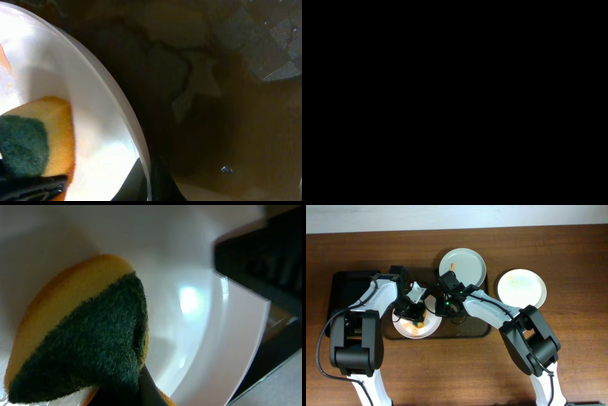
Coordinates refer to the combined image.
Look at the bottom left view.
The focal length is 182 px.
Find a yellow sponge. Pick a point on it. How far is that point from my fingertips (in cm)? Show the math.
Where the fingertips would meet: pixel (127, 370), depth ≈ 9.5 cm
Yellow sponge: pixel (89, 333), depth ≈ 6.1 cm
Ahead = object depth - fingertip depth = 6.1 - 9.5 = -3.4 cm
Right of the fingertips ≈ -1.2 cm
Down from the fingertips ≈ -2.4 cm
Total distance = √(ahead² + right² + down²) = √((-3.4)² + (-1.2)² + (-2.4)²) = 4.3 cm
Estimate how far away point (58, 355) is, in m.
0.059
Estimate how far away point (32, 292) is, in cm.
6.8
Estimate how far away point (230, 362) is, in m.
0.132
